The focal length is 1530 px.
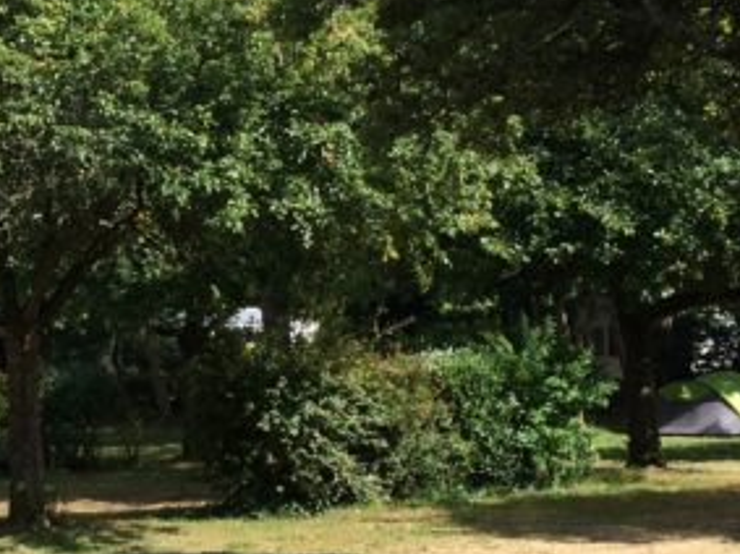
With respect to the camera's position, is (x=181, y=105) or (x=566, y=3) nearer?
(x=566, y=3)

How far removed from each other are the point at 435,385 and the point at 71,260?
14.2 ft

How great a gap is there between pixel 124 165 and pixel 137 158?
0.15 meters

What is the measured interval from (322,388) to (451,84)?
19.8 ft

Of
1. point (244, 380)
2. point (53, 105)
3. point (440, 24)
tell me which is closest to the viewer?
point (440, 24)

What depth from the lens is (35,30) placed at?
43.7ft

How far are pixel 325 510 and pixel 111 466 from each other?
836 cm

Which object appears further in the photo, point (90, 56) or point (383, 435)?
point (383, 435)

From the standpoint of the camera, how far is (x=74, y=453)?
22.9 meters

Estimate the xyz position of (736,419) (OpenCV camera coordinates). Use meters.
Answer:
(7.04, 2.82, 30.83)

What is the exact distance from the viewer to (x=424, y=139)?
41.9ft

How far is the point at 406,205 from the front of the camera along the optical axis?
14529 mm

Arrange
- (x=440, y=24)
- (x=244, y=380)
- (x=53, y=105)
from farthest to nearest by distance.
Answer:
(x=244, y=380)
(x=53, y=105)
(x=440, y=24)

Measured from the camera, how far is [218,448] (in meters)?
16.3

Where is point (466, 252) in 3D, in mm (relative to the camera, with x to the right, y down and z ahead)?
(1159, -286, 19278)

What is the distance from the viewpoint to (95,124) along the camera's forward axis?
13.0 metres

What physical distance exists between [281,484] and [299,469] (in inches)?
13.3

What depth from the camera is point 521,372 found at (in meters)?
18.1

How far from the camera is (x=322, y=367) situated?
53.3 feet

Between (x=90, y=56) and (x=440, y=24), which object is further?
(x=90, y=56)

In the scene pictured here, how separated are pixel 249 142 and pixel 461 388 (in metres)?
5.34

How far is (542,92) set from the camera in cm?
1119

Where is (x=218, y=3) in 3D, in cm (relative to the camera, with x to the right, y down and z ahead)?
(-138, -244, 1400)
